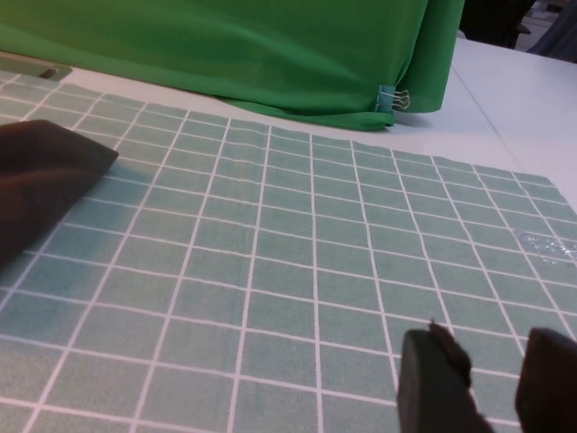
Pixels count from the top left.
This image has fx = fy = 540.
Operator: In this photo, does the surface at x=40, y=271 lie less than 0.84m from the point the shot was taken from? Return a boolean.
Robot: true
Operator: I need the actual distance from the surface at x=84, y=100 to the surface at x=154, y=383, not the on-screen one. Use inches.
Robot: Straight line: 15in.
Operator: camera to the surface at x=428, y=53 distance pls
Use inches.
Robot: Maybe 26in.
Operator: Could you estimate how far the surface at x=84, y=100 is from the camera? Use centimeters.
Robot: 58cm or so.
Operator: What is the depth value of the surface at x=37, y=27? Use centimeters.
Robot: It's 65cm away.
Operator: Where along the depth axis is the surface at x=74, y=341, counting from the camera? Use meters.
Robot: Maybe 0.31m.
